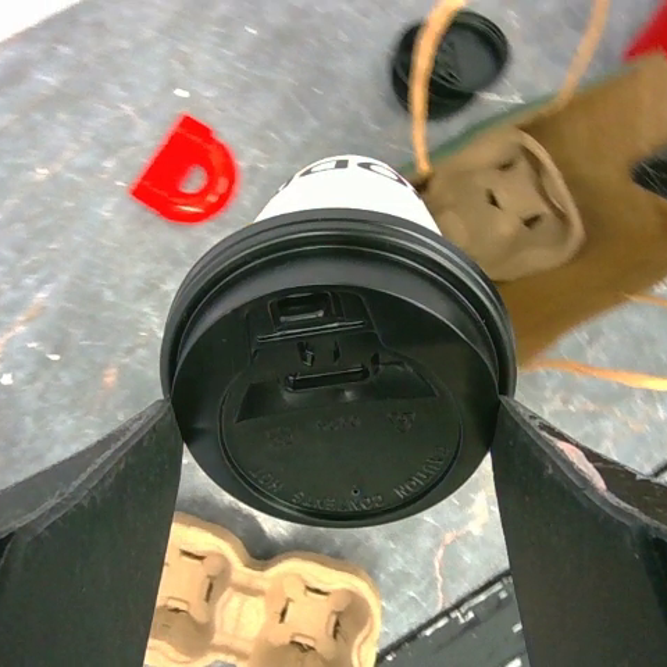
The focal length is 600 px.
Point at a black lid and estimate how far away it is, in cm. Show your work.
Pixel: (336, 360)
Endpoints: (161, 368), (514, 368)
Apparent size = 514 - 161 = 353 px
Real size ~ 8.2 cm
Distance = focal length * real size / apparent size = 600 * 8.2 / 353 = 13.9 cm
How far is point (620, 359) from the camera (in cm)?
56.6
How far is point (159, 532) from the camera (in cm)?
12.2
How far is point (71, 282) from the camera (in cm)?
57.1
